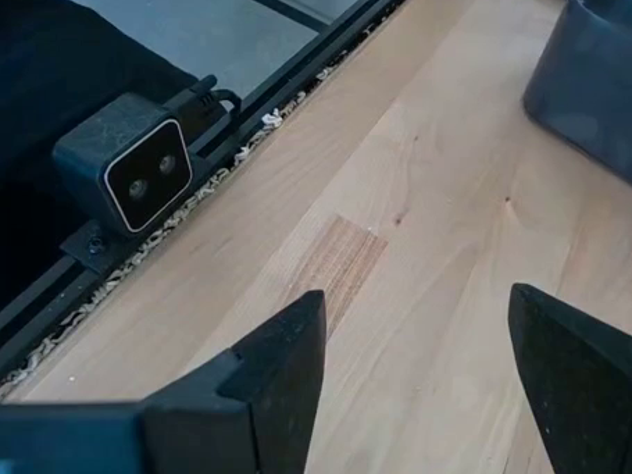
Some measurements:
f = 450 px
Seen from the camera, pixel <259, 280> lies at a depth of 23 cm.
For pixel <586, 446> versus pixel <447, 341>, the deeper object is pixel <447, 341>.
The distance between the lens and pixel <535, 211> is 27 cm.
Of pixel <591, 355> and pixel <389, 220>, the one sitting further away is pixel <389, 220>.
